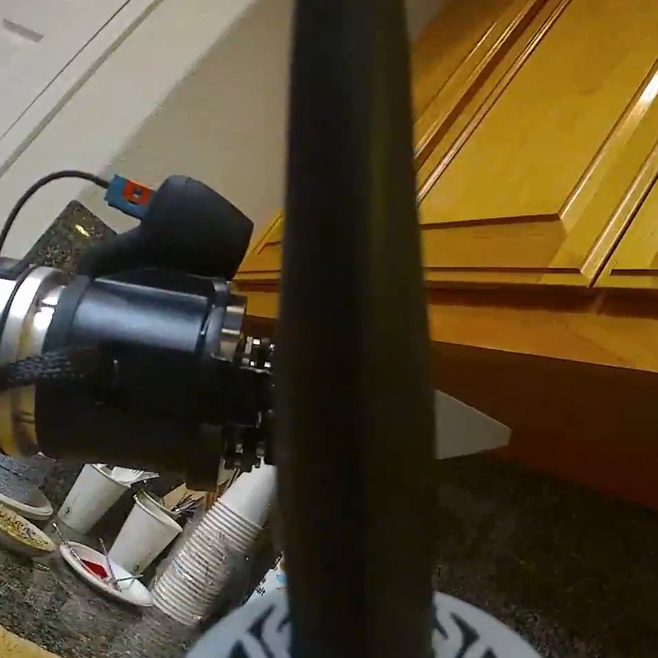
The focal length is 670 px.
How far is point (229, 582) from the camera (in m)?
1.04
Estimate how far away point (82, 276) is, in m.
0.24
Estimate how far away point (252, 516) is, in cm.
105.0
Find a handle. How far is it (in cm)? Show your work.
Position in the image: (349, 198)
Edges: (276, 334), (428, 329)
Apparent size = √((428 - 276)² + (334 - 329)²) = 152 px
Actual size ≈ 1.9 cm
Distance from the camera = focal length · actual size / apparent size = 670 · 1.9 / 152 = 8.4 cm
